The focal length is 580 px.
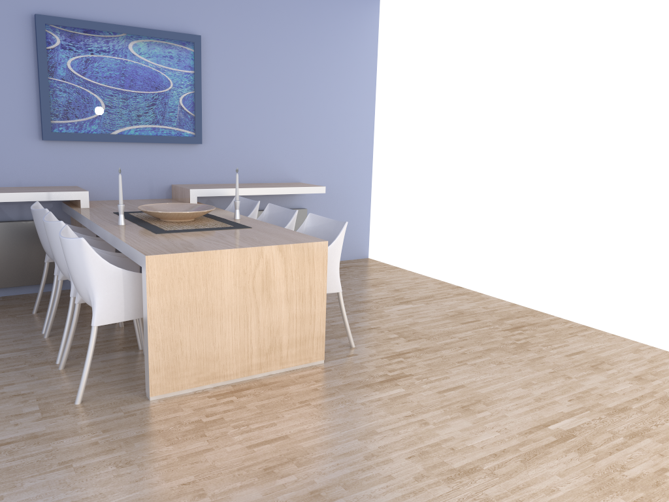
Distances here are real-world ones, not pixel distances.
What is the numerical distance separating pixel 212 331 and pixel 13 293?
2.46 metres

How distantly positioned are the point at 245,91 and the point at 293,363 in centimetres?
296

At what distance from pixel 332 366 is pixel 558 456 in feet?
4.32

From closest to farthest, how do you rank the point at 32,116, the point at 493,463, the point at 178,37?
the point at 493,463 < the point at 32,116 < the point at 178,37

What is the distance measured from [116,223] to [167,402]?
1328 mm

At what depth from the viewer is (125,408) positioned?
273cm

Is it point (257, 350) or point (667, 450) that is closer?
point (667, 450)

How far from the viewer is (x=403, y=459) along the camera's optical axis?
7.77ft

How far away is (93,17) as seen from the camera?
14.7 feet

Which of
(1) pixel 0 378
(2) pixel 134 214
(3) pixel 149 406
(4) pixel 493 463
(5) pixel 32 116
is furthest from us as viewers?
(5) pixel 32 116

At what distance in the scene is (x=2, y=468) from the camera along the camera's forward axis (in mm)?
2213

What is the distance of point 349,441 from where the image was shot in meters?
2.49

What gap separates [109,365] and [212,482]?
133cm

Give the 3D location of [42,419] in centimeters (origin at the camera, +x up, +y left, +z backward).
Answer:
(-75, 131, -260)

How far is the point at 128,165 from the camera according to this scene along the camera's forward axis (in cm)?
481

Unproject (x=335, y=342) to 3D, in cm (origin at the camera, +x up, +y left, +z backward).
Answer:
(-59, -1, -370)

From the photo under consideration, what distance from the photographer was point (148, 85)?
15.5 ft

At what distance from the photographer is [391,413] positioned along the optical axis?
2.76m

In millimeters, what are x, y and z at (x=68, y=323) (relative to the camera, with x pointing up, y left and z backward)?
(-402, 1479, -3226)

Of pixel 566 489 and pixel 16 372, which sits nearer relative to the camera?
pixel 566 489

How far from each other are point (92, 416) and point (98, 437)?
216 millimetres

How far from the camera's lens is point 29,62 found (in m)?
4.29

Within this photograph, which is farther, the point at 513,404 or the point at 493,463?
the point at 513,404
